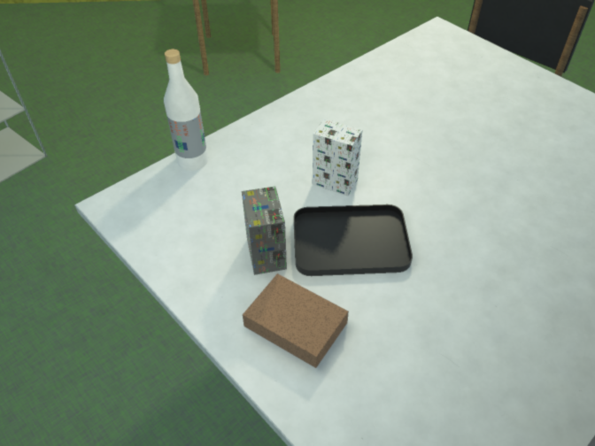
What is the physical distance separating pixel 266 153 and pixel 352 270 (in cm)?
43.2

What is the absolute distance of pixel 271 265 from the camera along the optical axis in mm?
1182

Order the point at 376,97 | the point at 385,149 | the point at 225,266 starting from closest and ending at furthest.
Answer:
the point at 225,266, the point at 385,149, the point at 376,97

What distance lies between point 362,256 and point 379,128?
445mm

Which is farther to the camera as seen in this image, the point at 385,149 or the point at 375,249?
the point at 385,149

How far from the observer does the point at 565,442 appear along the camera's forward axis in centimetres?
94.9

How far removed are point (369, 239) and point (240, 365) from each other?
40.1cm

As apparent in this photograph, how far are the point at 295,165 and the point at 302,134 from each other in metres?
0.119

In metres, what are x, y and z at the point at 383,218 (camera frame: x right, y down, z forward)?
(0.198, -0.011, 1.294)

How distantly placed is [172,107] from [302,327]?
0.575m

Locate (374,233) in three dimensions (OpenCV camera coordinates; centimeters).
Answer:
(17.3, 2.3, 126.4)

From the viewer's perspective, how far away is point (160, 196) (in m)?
1.349

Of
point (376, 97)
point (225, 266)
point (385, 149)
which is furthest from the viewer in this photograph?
point (376, 97)

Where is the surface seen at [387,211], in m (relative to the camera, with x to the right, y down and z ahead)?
(0.208, -0.026, 1.307)

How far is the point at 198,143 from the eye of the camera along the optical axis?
4.461ft

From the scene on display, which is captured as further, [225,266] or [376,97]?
[376,97]

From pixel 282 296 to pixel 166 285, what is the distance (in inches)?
9.85

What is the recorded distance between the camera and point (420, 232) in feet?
4.161

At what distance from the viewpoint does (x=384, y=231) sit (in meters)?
1.267

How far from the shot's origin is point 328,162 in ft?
4.252

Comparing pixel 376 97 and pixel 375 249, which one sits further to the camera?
pixel 376 97

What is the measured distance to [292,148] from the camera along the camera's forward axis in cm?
146.3

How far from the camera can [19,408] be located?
183.6 centimetres
